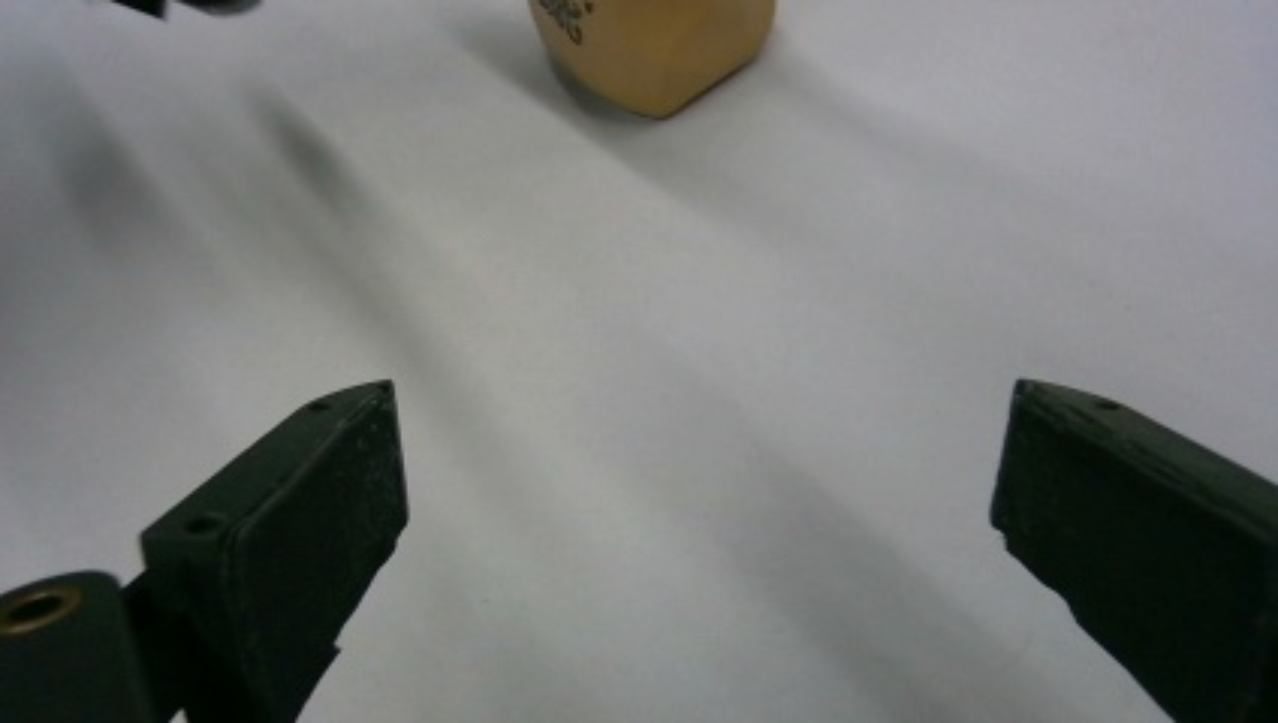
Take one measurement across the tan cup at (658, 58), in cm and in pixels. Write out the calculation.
Physical size ≈ 6.2 cm
Edge pixels: (556, 58), (752, 58)
Size in pixels = 752 − 556 = 196 px
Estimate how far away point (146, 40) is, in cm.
27.7
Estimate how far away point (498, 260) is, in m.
0.195
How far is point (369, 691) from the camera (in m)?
0.145
